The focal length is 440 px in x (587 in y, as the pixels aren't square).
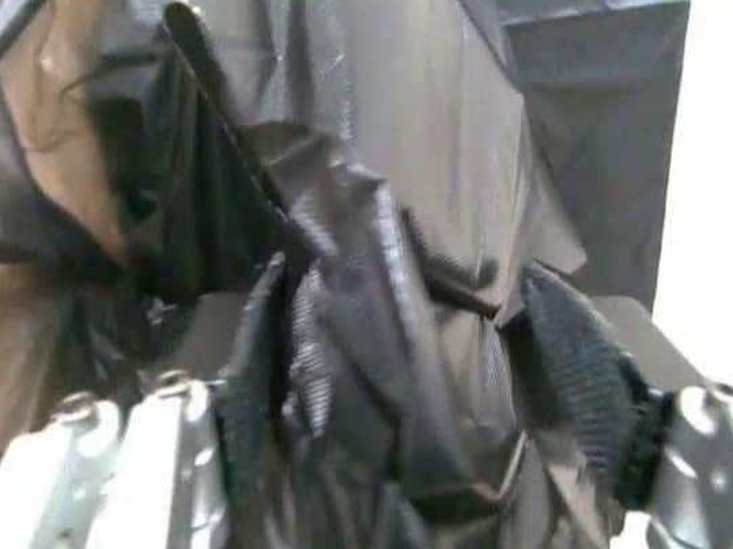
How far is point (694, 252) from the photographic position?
0.264m

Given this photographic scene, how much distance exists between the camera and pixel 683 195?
0.838ft

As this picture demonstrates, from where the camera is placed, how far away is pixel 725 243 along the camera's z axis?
260 millimetres

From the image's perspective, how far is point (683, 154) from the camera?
0.249 meters

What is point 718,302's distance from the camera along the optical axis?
271 mm
